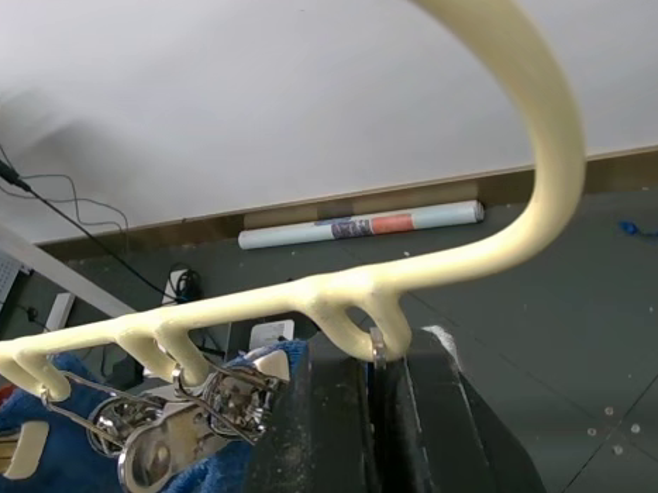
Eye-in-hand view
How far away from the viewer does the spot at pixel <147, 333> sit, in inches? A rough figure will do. 4 inches
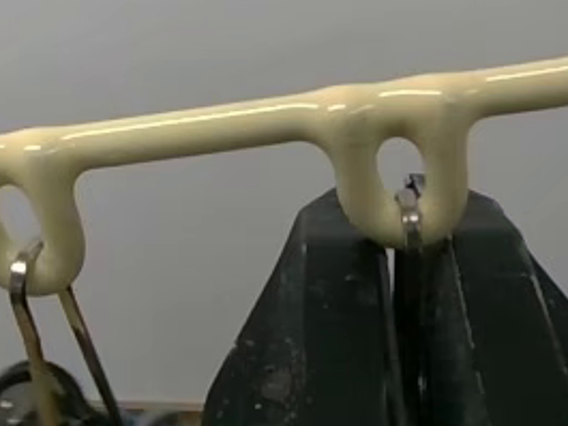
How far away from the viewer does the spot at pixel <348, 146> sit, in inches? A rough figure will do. 3 inches
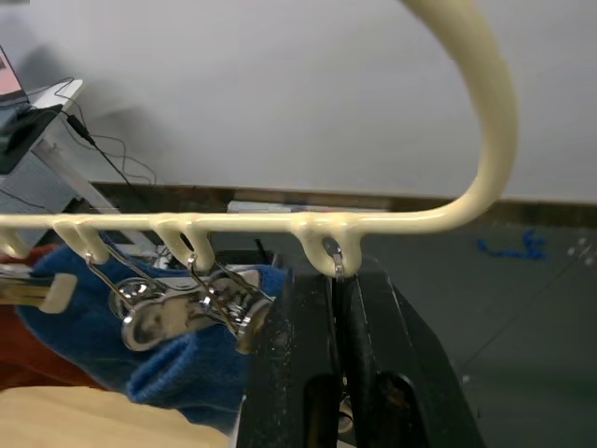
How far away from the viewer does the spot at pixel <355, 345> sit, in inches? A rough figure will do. 3 inches
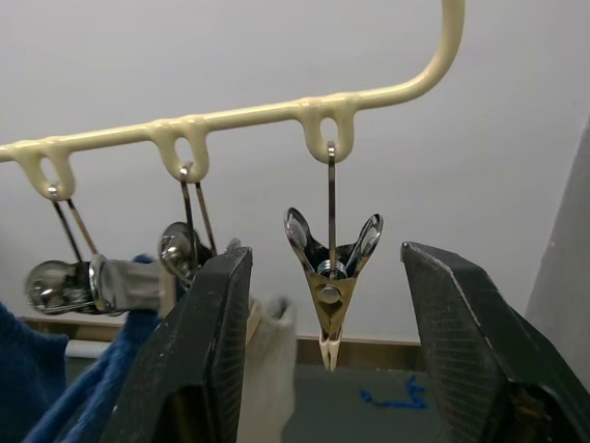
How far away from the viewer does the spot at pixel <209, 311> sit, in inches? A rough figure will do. 3 inches
